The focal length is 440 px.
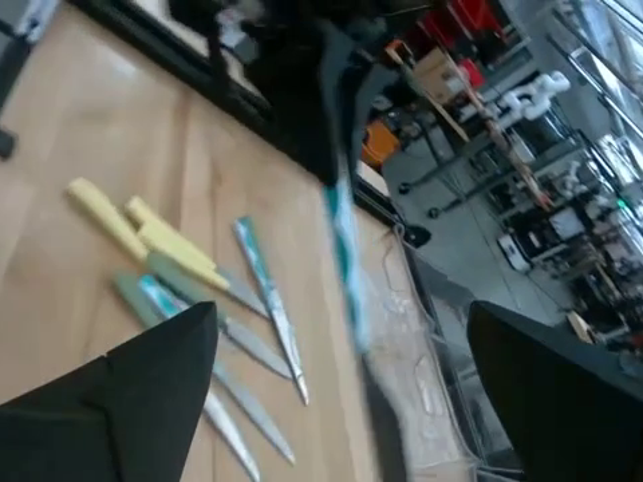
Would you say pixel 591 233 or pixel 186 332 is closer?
pixel 186 332

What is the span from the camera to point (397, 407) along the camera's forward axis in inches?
24.18

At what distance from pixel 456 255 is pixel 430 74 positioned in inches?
72.61

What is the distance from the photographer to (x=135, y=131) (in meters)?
0.476

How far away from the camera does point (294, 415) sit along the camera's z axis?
17.73 inches

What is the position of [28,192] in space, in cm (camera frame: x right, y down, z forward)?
(-23.8, -4.0, 34.1)

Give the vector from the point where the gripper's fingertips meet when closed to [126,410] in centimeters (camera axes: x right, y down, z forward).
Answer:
(-3.4, 0.6, -4.7)

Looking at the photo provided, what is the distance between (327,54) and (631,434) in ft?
0.672

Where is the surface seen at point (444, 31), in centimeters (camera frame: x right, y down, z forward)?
(118.2, -203.2, 424.9)

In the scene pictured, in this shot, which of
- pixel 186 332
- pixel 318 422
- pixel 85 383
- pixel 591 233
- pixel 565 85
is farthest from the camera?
pixel 591 233

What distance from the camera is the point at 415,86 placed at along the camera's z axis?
3.205 meters

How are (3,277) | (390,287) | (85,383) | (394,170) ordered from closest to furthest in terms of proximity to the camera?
1. (85,383)
2. (3,277)
3. (390,287)
4. (394,170)

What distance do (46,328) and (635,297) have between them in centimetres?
542.2

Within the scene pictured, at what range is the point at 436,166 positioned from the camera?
3.933 m

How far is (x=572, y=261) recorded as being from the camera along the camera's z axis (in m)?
4.771

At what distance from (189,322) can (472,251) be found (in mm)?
4902

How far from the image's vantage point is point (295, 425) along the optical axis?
446 millimetres

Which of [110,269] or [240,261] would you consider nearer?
[110,269]

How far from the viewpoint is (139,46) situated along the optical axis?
1.807ft

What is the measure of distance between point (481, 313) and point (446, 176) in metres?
4.456

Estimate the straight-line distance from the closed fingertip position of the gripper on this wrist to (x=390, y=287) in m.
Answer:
0.699

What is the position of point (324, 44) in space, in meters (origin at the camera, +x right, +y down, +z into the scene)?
(0.001, -0.099, 0.219)

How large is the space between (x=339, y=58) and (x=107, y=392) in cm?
20.9

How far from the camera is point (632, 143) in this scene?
4.650 metres

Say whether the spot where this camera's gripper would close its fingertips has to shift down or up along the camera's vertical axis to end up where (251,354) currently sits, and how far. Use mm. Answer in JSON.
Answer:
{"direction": "down", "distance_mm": 98}

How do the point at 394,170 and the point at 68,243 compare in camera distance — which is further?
the point at 394,170

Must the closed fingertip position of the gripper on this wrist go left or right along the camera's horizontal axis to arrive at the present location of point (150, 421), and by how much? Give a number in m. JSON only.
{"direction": "left", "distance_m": 0.034}
